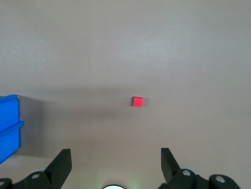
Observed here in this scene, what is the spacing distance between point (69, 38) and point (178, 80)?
46.3 cm

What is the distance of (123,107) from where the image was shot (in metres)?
0.641

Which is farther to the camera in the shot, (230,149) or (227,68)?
(230,149)

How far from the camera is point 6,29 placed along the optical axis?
1.931 feet

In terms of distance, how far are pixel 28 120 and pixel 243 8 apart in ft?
3.162

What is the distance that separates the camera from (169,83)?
61.9 centimetres

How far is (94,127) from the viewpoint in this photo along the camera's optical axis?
2.158 feet

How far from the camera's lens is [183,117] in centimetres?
64.5

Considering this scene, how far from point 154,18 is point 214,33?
23.9cm

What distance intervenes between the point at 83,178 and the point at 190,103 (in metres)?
0.589

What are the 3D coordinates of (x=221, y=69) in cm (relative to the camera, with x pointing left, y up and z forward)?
(-38.4, 9.8, 60.6)

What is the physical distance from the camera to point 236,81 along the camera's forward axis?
2.011 feet

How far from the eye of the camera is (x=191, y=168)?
0.687 meters

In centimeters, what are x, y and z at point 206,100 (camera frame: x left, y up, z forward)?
(-33.5, -2.6, 63.0)

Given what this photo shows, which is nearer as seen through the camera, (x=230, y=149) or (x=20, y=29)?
(x=20, y=29)

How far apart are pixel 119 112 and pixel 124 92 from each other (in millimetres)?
86

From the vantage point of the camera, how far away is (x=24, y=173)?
2.307ft

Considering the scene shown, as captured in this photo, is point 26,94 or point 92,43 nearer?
point 92,43

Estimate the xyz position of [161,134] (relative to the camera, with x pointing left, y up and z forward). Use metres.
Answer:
(-0.157, -0.175, 0.660)

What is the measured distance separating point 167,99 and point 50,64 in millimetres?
497

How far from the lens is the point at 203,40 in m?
0.586
